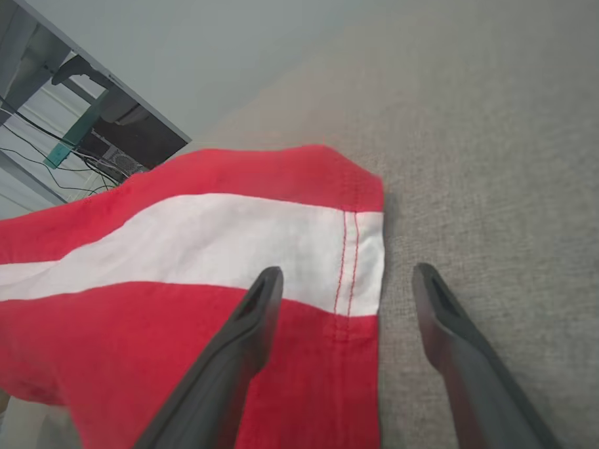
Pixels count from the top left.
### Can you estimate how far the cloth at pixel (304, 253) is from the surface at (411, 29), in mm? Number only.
221

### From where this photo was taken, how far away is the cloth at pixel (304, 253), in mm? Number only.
137

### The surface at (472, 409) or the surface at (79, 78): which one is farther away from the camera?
surface at (79, 78)

